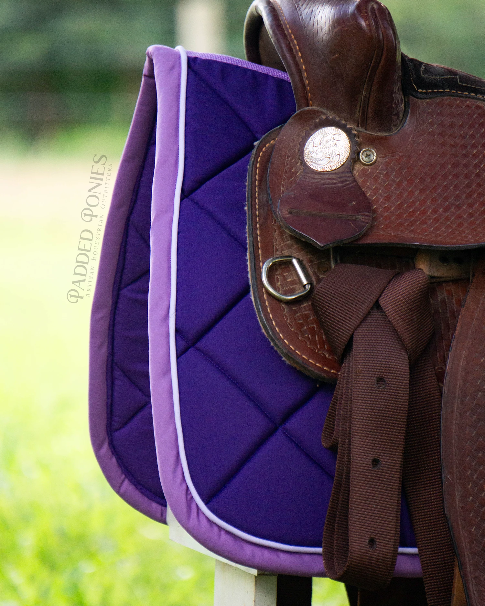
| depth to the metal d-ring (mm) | 744 |
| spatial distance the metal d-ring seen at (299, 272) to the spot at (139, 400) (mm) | 241 |
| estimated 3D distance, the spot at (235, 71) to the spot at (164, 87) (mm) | 91 |
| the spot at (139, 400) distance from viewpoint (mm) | 891 |
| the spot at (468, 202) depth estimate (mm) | 762 |
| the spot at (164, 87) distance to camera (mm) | 775 |
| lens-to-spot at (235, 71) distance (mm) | 837 |
